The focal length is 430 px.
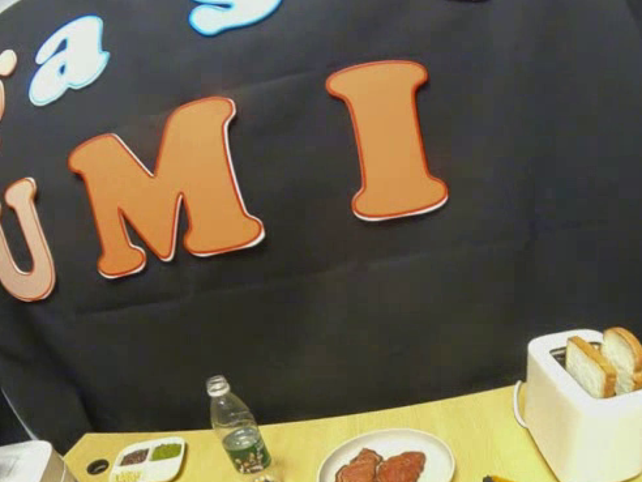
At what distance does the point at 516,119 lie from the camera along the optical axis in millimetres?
627

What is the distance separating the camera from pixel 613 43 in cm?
57.2

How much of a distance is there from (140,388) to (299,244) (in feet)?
1.68

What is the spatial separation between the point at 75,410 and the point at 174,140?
769 mm

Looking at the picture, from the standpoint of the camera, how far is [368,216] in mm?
683

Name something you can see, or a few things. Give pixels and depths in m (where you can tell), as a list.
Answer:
- water bottle (238,430)
- white toaster (590,410): 0.327 m

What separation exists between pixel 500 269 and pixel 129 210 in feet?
2.23

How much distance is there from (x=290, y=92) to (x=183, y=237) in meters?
0.34

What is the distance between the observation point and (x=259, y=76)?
26.11 inches

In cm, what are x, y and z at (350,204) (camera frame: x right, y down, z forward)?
(4.7, -6.9, 68.4)

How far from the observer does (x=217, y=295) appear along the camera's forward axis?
73.9 cm

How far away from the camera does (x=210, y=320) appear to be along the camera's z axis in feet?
2.46

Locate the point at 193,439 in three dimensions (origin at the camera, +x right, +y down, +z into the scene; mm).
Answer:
(-271, 439, 725)

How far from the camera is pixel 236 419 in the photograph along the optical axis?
506 mm

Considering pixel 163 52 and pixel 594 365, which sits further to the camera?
pixel 163 52

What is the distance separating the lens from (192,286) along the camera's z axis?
2.433ft

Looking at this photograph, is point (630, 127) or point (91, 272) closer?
point (630, 127)
